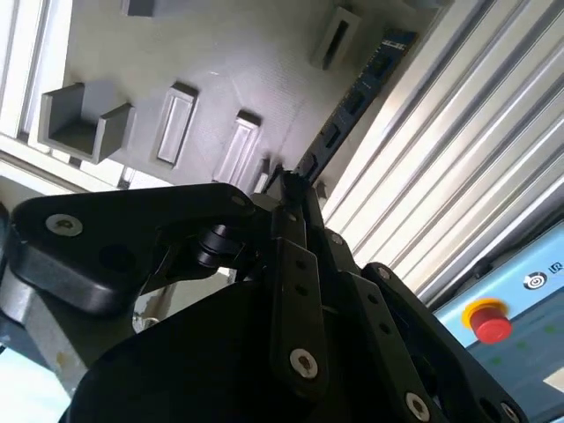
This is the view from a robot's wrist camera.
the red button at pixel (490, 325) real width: 27 millimetres
